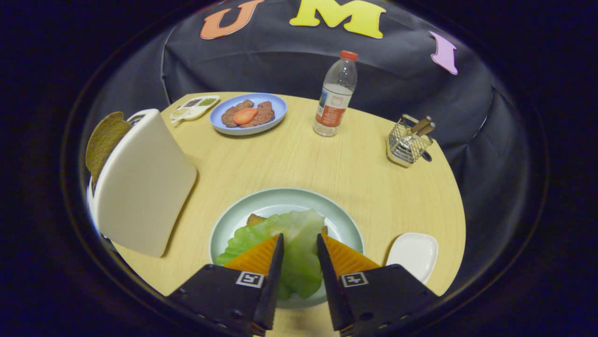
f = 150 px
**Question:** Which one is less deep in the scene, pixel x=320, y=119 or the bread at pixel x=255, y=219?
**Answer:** the bread at pixel x=255, y=219

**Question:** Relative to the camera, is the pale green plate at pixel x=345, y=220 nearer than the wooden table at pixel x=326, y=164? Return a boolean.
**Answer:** true

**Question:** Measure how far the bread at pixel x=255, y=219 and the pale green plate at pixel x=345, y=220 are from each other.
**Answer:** about 4.9 inches

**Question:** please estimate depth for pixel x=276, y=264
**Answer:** about 3.5 inches

